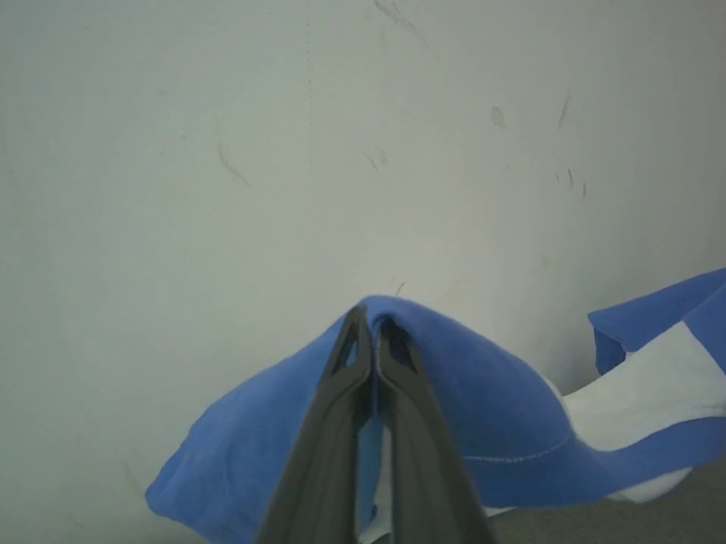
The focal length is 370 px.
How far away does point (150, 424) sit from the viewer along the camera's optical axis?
292mm

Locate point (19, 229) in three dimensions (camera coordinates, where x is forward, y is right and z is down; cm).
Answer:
(23.3, -21.0, -2.6)

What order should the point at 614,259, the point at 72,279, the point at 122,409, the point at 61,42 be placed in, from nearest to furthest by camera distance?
1. the point at 61,42
2. the point at 72,279
3. the point at 122,409
4. the point at 614,259

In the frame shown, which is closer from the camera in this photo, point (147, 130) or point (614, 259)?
point (147, 130)

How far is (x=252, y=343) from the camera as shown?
28.9 cm

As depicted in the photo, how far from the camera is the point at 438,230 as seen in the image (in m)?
0.29

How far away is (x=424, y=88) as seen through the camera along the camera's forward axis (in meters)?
0.25

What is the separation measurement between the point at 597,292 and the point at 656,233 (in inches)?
3.22

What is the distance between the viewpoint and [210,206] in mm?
251

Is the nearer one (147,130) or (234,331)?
(147,130)

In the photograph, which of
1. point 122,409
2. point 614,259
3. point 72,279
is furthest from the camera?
point 614,259

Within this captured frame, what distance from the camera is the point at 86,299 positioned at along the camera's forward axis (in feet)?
0.83

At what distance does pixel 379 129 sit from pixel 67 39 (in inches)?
7.29

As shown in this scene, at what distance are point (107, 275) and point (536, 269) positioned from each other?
32.7 cm

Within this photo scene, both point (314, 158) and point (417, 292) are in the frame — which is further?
point (417, 292)

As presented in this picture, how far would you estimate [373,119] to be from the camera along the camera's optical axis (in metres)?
0.25

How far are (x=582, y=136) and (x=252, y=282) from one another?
284 millimetres

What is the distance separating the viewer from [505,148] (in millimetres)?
280

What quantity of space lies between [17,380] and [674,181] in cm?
55.1

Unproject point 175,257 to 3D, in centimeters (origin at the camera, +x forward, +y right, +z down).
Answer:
(25.7, -12.6, -1.0)

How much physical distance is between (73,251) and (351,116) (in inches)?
7.77

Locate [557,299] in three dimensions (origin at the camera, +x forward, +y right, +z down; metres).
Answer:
(0.338, 0.179, 0.026)

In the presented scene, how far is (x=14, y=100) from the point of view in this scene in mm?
211
